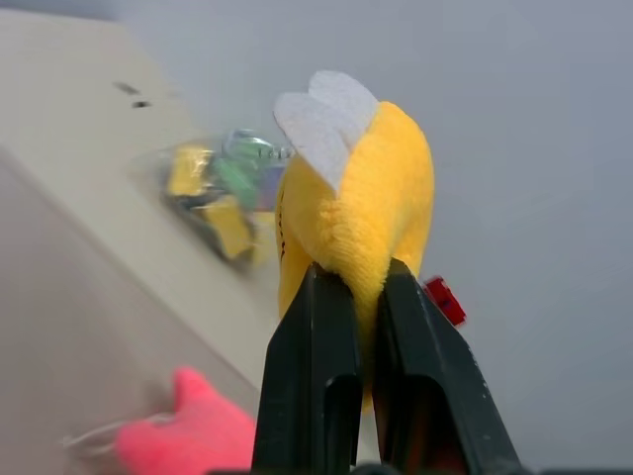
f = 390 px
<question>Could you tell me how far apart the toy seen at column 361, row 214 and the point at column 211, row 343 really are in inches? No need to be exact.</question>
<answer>~12 inches</answer>
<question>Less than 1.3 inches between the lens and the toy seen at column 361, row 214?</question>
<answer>No</answer>
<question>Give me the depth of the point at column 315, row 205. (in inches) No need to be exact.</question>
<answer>~3 inches</answer>
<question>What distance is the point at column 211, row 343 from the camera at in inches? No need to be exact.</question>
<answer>~13 inches</answer>
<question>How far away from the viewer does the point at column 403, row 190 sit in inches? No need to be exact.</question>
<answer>~4 inches</answer>
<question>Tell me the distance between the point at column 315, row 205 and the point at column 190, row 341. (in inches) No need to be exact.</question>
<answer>~11 inches</answer>
